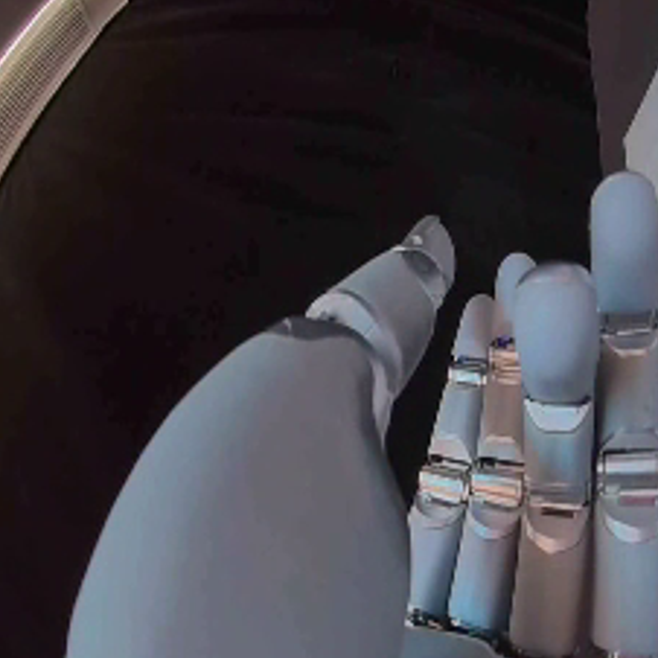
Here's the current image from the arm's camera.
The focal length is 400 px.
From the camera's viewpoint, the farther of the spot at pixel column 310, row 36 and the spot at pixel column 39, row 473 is the spot at pixel column 310, row 36.
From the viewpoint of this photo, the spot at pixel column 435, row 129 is 87.5 cm away.
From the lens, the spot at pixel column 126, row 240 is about 87.8 cm away.
